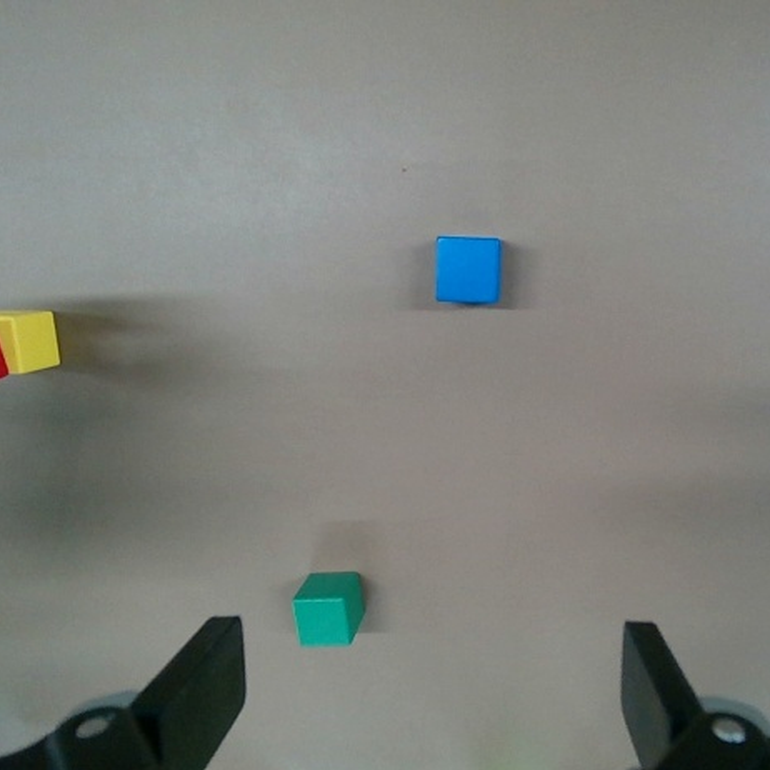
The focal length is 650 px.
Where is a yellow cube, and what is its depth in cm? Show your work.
Position in the image: (24, 334)
Opposite edges: (6, 310), (12, 373)
Span in pixels = √((12 − 6)² + (373 − 310)²) = 63 px
Actual span ≈ 5.4 cm
Depth = focal length × actual span / span in pixels = 650 × 5.4 / 63 = 55.7 cm
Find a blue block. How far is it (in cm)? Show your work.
Position in the image: (469, 262)
Opposite edges: (467, 301), (469, 236)
Span in pixels = √((469 − 467)² + (301 − 236)²) = 65 px
Actual span ≈ 5.0 cm
Depth = focal length × actual span / span in pixels = 650 × 5.0 / 65 = 50.0 cm
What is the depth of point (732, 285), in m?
0.54
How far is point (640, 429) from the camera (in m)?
0.57
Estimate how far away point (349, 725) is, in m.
0.67
